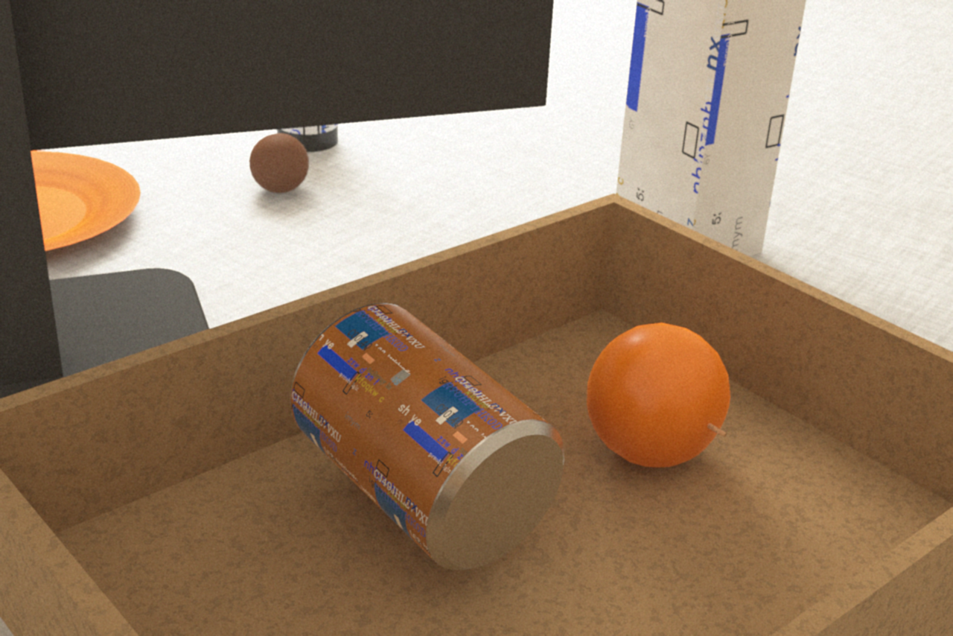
The distance from the camera to the spot at pixel column 142, row 110 is 63.0 cm.
In camera coordinates, the can near column 427, row 435 has a depth of 49.8 cm.
From the viewpoint of this photo, the spot at pixel column 759, row 412 is 66.9 cm away.
As the crow flies, the can near column 427, row 435 to the ball near column 278, row 163 is 42.0 cm.
Between the ball near column 278, row 163 and the spot at pixel column 543, row 620, the one more in the foreground is the spot at pixel column 543, row 620.
The depth of the spot at pixel column 931, row 17 is 138.6 cm.
The estimated depth of the spot at pixel column 45, row 230 from the camera is 82.0 cm.
The distance from the camera to the spot at pixel column 188, row 573 is 54.0 cm.
